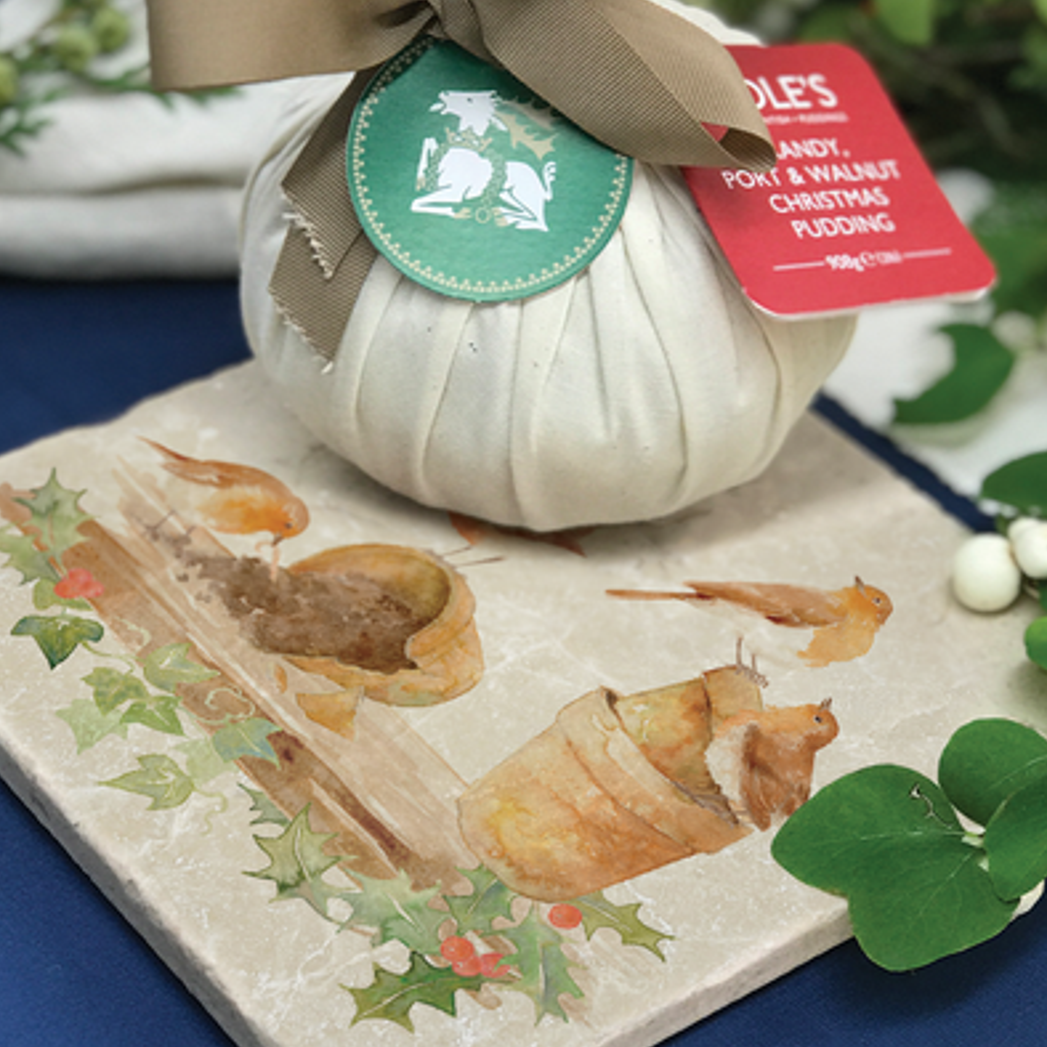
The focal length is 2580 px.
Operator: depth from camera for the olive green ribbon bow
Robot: ~0.538 meters
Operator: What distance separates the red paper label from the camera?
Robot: ~0.569 meters
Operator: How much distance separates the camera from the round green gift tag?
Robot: ~0.542 meters
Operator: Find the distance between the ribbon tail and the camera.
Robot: ~0.546 meters
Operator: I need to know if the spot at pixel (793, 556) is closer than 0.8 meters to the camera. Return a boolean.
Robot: true
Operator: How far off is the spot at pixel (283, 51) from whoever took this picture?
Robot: ~0.549 meters
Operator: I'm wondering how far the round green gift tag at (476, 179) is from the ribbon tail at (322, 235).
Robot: ~0.035 meters
